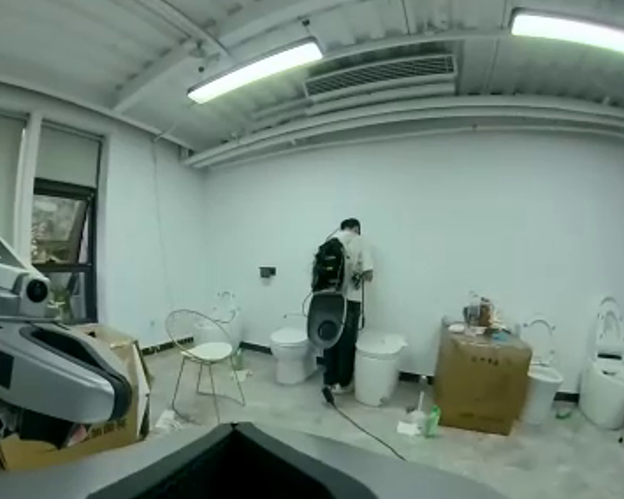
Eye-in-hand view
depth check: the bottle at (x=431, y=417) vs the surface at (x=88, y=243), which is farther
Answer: surface at (x=88, y=243)
